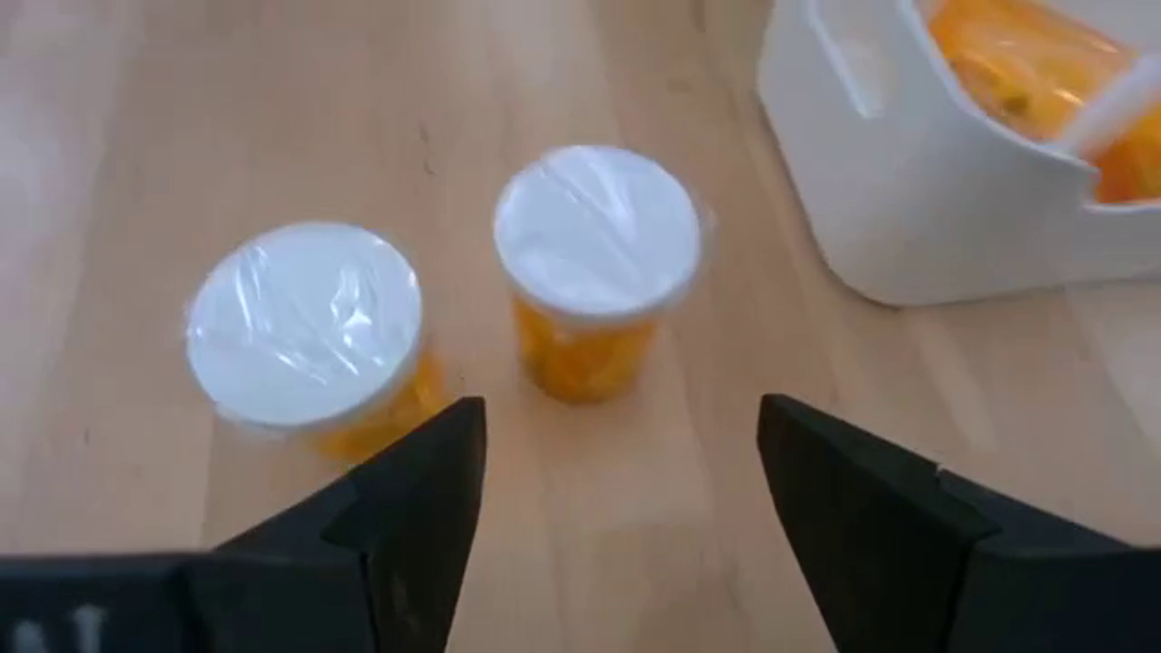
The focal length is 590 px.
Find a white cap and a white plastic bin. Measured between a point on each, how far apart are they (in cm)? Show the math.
White cap: pixel (303, 329), depth ≈ 11.4 cm
White plastic bin: pixel (956, 214), depth ≈ 15.2 cm
Difference in the image plane ≈ 15.5 cm
Depth difference = 15.2 − 11.4 = 3.8 cm
Straight-line distance = √(difference in the image plane² + depth difference²) = √(15.5² + 3.8²) = 16.0 cm
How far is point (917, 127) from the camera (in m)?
0.144
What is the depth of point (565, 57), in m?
0.242
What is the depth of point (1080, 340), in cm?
19.5
